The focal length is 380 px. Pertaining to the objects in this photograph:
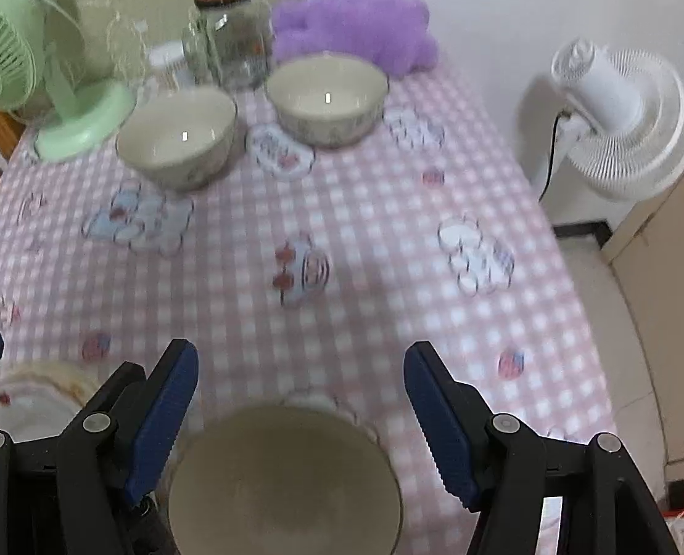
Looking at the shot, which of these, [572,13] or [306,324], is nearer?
[306,324]

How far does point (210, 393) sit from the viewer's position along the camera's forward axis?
0.271 metres

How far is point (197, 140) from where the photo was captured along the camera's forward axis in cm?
36.8

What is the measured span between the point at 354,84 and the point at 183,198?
225mm

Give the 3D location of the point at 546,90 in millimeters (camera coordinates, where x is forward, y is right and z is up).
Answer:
(636, 436, 373)

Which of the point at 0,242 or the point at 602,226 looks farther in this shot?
the point at 602,226

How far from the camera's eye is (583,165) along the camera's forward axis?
0.545 m

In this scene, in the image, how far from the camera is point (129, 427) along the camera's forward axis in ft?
0.236

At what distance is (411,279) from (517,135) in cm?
62.9

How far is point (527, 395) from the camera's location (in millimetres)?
271

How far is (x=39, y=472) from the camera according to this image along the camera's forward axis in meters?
0.059

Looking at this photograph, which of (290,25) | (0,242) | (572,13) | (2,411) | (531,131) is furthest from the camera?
(531,131)

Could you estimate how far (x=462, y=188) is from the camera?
372mm

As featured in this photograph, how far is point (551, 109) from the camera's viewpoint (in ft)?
2.246

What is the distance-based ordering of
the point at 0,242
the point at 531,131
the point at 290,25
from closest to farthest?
the point at 0,242
the point at 290,25
the point at 531,131

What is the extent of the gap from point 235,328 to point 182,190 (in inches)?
6.74

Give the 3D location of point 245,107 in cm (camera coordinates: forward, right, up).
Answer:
(43.6, -11.9, 21.6)

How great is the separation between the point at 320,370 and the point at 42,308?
0.287 metres

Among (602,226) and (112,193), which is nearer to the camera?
(112,193)

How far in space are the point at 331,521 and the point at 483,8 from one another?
0.690m

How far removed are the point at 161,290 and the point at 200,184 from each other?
0.127 m

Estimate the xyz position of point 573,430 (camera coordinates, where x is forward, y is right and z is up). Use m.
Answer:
(0.254, 0.194, -0.128)

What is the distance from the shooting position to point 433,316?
0.305 metres
